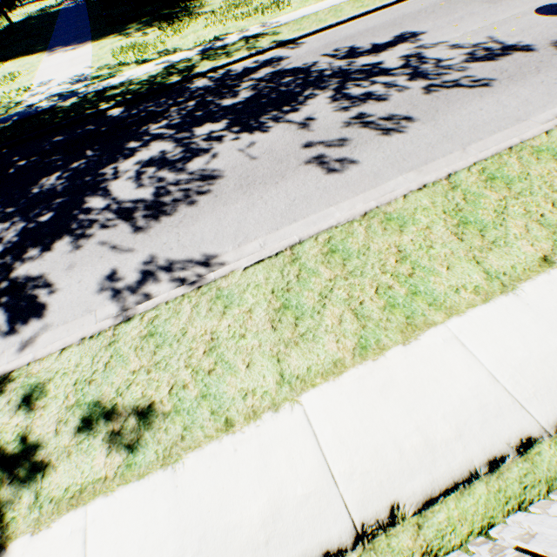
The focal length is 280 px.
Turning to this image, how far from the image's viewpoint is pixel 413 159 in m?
4.92

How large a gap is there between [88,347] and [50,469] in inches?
52.9

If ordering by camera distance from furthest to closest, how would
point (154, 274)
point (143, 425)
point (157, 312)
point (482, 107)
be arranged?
point (482, 107) > point (154, 274) > point (157, 312) > point (143, 425)

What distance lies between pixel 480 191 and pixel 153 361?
5.06 meters

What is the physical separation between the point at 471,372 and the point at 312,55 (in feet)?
33.1

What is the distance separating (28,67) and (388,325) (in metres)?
23.9

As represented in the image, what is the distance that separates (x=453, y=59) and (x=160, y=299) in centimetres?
875

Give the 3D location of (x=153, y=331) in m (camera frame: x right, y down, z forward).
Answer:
(-1.64, 0.69, 3.66)

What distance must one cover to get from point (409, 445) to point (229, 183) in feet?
16.5

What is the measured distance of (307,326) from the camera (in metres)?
3.29

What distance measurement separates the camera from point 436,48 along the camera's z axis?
7422 millimetres

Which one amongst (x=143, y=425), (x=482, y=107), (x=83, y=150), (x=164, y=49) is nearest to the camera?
(x=143, y=425)

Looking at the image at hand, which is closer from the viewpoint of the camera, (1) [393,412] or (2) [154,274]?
(1) [393,412]

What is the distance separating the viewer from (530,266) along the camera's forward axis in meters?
3.23

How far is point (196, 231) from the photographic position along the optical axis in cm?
484

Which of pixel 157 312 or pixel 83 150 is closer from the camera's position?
pixel 157 312

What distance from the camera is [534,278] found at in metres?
3.14

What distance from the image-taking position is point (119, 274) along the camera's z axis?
457 cm

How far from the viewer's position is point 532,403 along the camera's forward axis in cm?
248

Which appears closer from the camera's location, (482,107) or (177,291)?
(177,291)

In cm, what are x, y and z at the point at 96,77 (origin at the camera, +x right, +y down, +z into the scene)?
(-790, -873, 1206)

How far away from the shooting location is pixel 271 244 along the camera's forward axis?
4352 mm

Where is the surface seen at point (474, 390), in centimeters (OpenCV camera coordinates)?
(184, 105, 262)
